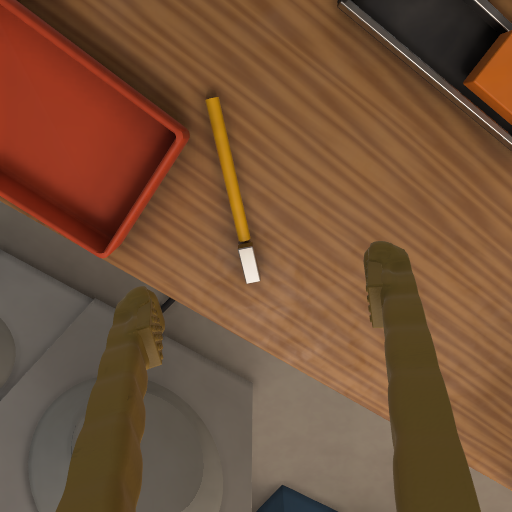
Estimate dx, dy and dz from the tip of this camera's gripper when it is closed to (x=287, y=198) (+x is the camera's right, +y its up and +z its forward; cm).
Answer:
(3.7, 8.8, 28.1)

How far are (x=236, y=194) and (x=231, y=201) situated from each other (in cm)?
1.1

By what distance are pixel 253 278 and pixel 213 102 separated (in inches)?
8.42

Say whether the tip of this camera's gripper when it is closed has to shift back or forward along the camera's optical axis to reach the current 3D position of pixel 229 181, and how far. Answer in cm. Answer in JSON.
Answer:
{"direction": "forward", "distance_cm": 25.8}

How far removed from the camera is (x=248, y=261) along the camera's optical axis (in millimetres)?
455

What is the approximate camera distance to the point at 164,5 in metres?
0.382

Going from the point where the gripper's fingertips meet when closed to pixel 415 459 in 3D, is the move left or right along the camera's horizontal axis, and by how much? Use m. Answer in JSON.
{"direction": "right", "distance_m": 0.026}

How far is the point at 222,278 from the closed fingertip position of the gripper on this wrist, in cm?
32.3

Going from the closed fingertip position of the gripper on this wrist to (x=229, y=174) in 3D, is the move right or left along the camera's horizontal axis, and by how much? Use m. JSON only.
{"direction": "left", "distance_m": 0.034}

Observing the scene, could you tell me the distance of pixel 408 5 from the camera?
376 millimetres

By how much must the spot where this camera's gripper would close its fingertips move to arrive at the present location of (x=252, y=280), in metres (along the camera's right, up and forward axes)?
(-0.007, -0.016, 0.292)

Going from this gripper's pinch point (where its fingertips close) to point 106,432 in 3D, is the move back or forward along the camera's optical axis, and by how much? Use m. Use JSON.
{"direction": "back", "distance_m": 0.087}

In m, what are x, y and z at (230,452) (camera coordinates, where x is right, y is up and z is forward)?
(-0.080, -0.620, 1.137)

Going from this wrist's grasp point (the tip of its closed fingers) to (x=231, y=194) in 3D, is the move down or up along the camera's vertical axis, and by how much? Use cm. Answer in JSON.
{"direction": "up", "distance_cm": 9.0}

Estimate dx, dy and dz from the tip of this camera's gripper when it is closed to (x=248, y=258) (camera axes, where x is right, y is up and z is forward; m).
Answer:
(-0.012, 0.012, 0.281)

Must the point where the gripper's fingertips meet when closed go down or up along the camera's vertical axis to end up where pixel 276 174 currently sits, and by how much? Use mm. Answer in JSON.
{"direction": "up", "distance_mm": 115}

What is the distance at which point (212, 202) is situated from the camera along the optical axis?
455 millimetres

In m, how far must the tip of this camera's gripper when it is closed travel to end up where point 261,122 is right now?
0.303

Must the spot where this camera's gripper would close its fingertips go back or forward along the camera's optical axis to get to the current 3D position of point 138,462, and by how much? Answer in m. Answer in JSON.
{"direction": "back", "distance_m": 0.085}
